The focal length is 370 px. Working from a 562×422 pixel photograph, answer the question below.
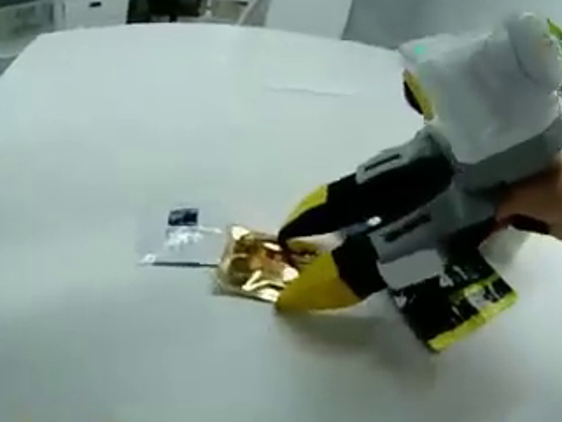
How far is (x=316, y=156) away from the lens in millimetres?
386

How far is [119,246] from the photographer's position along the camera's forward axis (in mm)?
233

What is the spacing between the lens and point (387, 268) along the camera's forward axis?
0.590 ft

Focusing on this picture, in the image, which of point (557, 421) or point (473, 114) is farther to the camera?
point (557, 421)

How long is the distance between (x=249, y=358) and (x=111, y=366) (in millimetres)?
75

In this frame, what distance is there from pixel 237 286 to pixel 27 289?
0.14 metres

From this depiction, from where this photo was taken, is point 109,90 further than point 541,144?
Yes

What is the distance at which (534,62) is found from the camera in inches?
4.57

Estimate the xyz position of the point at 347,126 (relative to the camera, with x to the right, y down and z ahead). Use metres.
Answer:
(0.085, -0.112, 0.476)

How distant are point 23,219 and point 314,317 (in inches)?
8.97

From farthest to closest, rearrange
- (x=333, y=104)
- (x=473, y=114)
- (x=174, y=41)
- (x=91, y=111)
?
(x=174, y=41) → (x=333, y=104) → (x=91, y=111) → (x=473, y=114)

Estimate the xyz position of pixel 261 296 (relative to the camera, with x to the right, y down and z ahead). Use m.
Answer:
(-0.012, 0.052, 0.221)

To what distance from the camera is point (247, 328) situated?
0.20 m

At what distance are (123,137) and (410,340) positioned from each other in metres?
0.32

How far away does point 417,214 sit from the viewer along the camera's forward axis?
0.605 ft

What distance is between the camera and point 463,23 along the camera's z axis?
2483mm

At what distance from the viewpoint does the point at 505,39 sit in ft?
0.39

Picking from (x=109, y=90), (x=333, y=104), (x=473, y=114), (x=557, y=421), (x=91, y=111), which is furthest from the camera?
(x=333, y=104)

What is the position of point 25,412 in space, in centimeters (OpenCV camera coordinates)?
(-13.0, 9.1, 13.0)

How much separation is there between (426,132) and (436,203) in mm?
66

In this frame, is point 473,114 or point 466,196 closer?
point 473,114

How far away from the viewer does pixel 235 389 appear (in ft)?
0.55

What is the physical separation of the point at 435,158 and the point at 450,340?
11.9 centimetres
